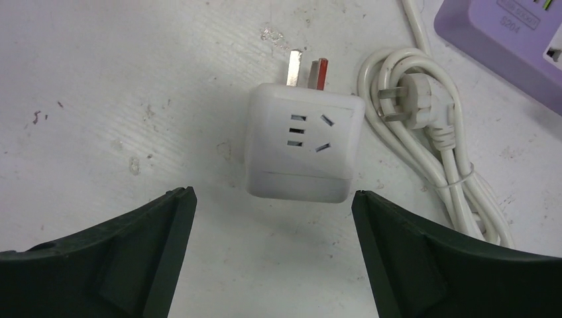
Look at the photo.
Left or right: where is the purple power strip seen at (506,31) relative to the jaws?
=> Right
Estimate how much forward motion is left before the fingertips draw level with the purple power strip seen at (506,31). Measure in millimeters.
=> 88 millimeters
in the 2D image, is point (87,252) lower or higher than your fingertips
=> Lower
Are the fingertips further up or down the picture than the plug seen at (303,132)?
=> Down
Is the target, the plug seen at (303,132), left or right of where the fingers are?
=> Right
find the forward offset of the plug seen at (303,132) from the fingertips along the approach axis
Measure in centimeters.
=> 1.8 centimeters
